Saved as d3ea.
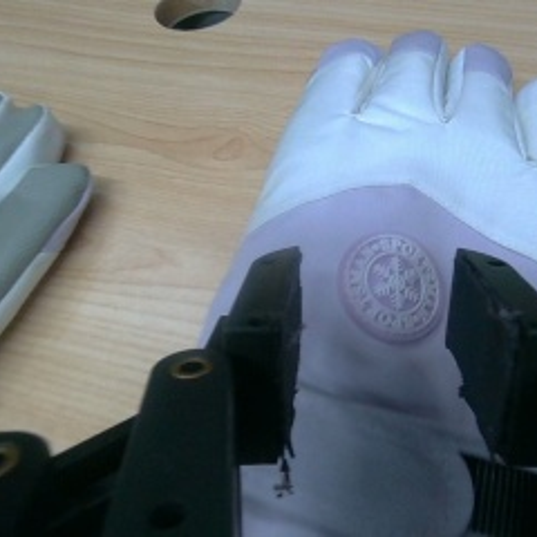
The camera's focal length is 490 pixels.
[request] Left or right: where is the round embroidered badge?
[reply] right
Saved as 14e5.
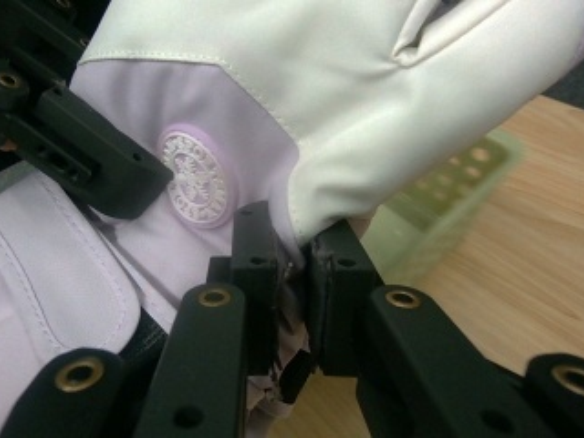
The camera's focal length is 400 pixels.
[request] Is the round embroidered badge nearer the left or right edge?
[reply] left
